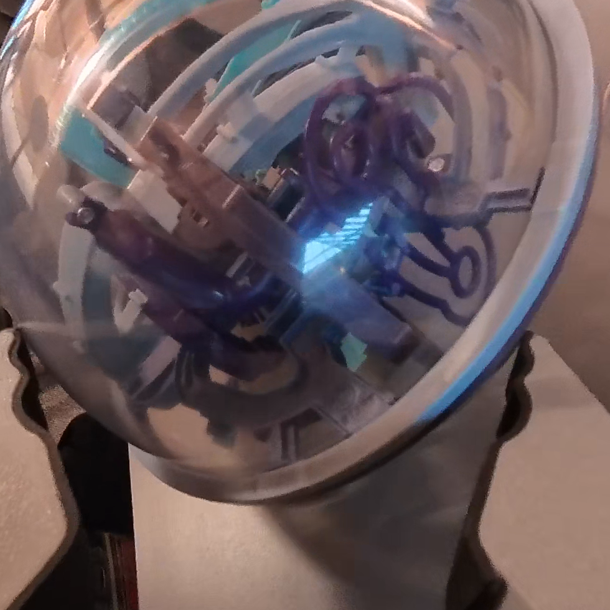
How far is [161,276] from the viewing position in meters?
0.099

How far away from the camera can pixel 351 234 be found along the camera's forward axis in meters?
0.098

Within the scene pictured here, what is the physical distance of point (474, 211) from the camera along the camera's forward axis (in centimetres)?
9.9

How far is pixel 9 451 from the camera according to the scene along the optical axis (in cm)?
8.0

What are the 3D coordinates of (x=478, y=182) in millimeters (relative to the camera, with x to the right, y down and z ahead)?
(32, -22, 100)

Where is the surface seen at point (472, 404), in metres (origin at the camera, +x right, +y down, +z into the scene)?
(0.060, 0.038, 0.183)

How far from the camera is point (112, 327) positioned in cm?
10.3

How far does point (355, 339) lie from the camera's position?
0.098 metres

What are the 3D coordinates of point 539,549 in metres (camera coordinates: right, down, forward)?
(0.033, 0.035, 0.069)

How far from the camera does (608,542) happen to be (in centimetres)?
7.1

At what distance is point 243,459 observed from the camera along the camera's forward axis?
103mm

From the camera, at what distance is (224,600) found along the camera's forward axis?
0.551ft

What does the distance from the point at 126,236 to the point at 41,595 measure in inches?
2.58
